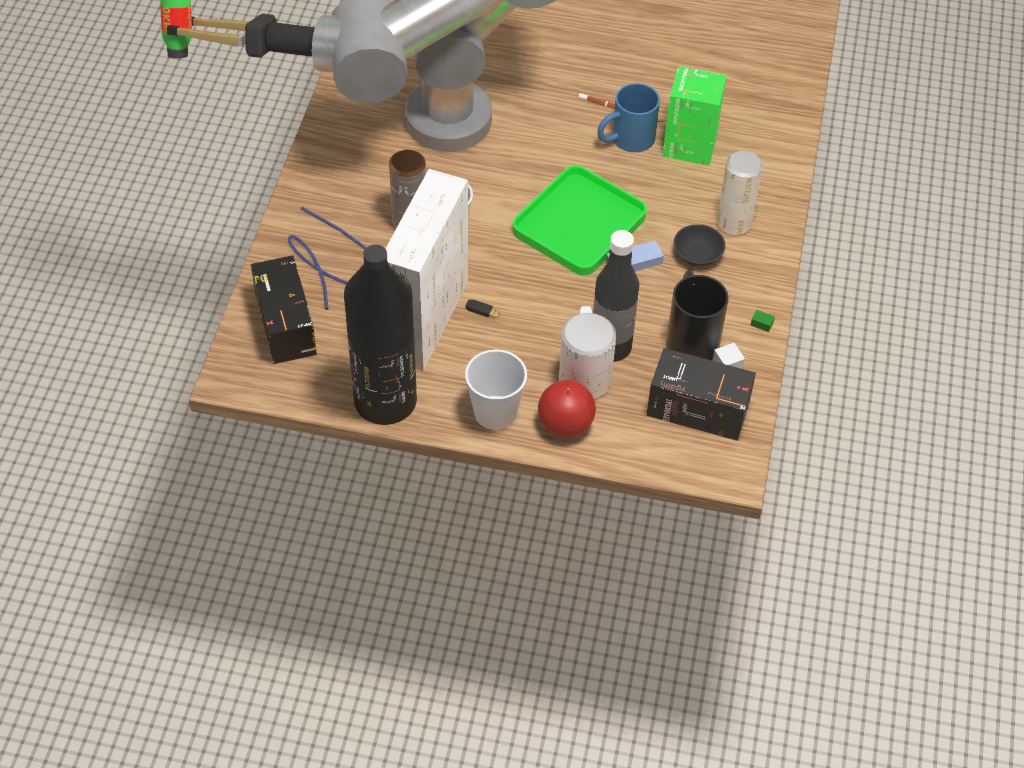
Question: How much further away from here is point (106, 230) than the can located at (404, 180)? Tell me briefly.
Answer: By about 1.03 metres.

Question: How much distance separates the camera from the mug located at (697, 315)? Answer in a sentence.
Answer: The depth is 2.48 metres.

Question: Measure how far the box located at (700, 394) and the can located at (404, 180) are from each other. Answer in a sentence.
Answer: I get 0.54 metres.

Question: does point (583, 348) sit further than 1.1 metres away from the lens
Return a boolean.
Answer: true

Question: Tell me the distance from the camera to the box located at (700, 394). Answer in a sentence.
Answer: It's about 2.33 metres away.

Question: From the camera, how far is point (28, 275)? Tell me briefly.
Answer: 3.45 metres, roughly.

